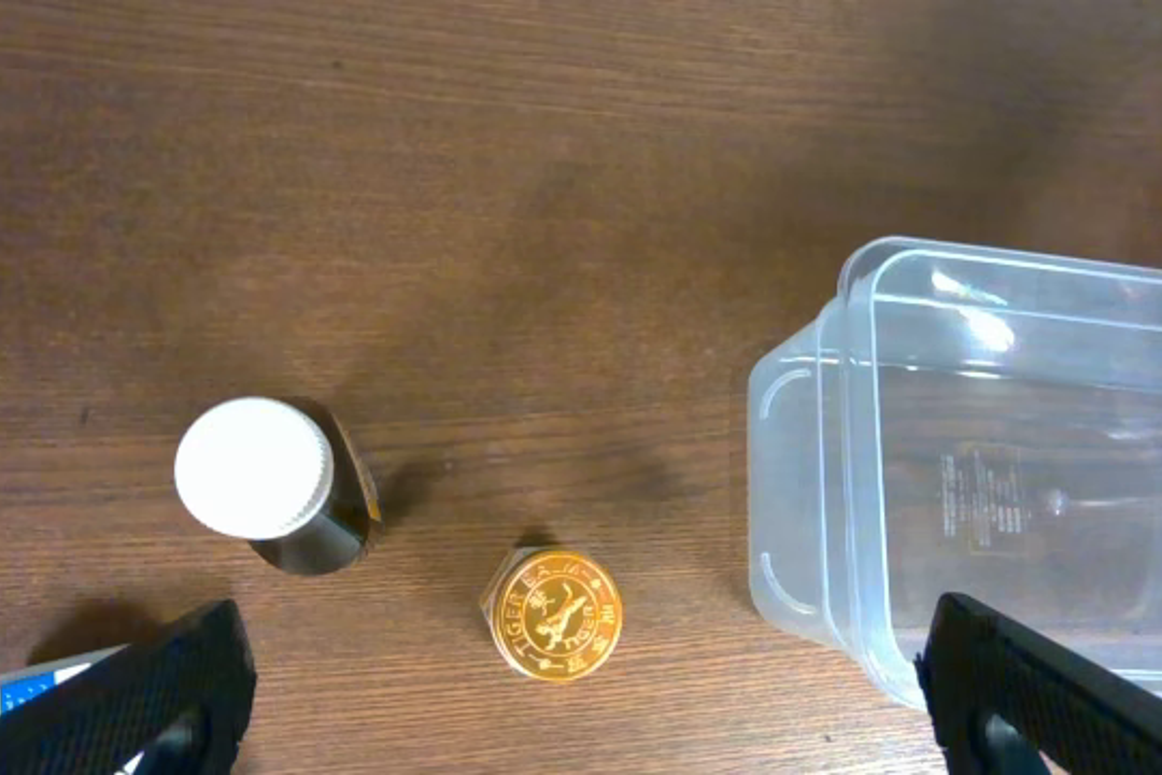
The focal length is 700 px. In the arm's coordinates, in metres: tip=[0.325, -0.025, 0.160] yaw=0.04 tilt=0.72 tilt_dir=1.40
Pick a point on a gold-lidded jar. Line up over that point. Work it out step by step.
Gold-lidded jar: pixel (560, 614)
Going straight down, the gripper lands at: (515, 596)
Offset right in the picture ≈ 0.014 m
Offset up in the picture ≈ -0.006 m
Picture right, in the arm's axes = (cos(yaw), sin(yaw)) = (cos(0.04), sin(0.04)) = (0.999, 0.040)
Picture up, in the arm's axes = (-sin(yaw), cos(yaw)) = (-0.040, 0.999)
Move = offset right × picture right + offset up × picture up = 0.014 × (0.999, 0.040) + (-0.006) × (-0.040, 0.999) = (0.014, -0.005) m
New position = tip + move = (0.325, -0.025) + (0.014, -0.005) = (0.339, -0.030) m
Length of the move = √(0.014² + (-0.005)²) = 0.015 m
Lined up to begin with (within 0.02 m)? 0.015 < 0.02, so yes
